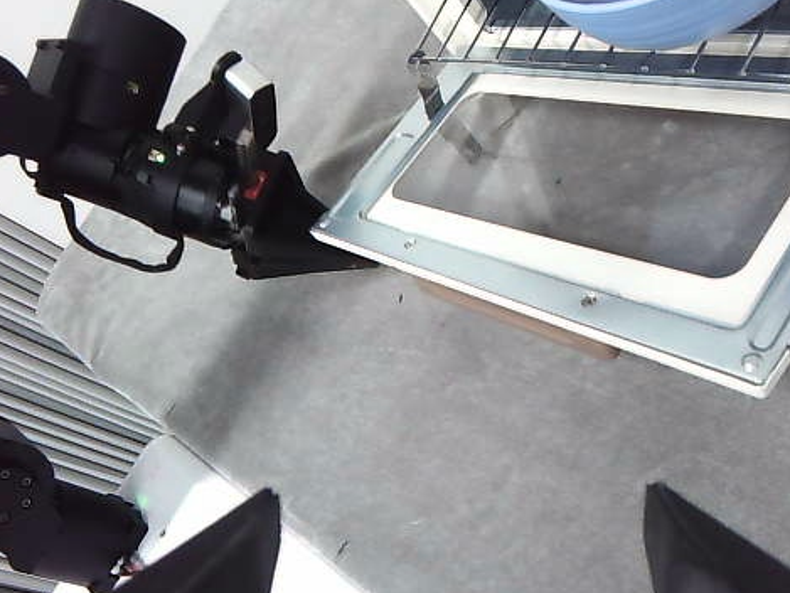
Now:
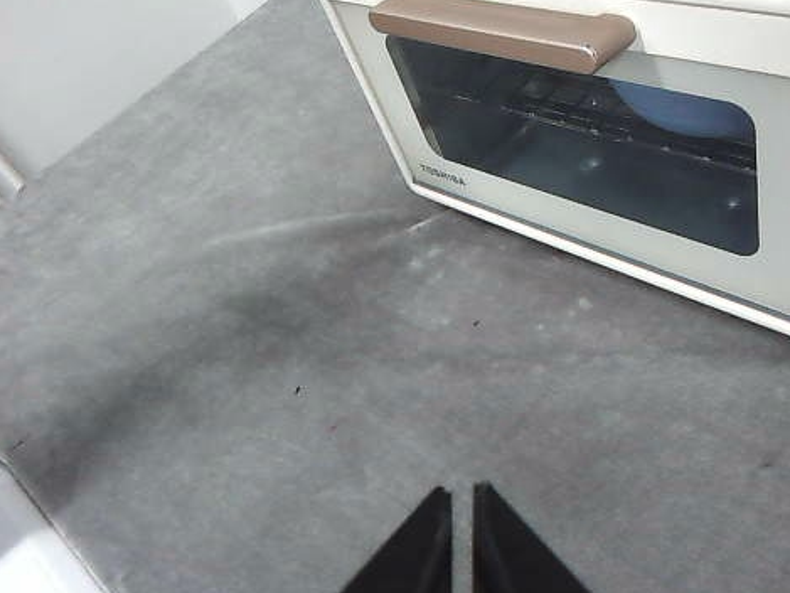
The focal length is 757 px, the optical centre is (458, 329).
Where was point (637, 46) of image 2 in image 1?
out of view
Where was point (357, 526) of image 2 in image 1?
[487, 411]
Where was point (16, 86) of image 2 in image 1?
hidden
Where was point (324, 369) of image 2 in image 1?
hidden
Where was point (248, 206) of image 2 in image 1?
[312, 132]
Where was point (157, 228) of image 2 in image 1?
hidden
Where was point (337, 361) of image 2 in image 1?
hidden
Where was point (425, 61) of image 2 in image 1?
out of view
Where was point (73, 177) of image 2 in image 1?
hidden
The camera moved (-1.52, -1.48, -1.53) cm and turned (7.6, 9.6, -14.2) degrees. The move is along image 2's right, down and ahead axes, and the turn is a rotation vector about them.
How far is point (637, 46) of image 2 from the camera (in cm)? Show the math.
In image 1: out of view, so can't triangulate
Estimated depth ≈ 30.7 cm
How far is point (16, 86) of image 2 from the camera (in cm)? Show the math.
In image 1: hidden, so can't triangulate
Estimated depth ≈ 130.4 cm
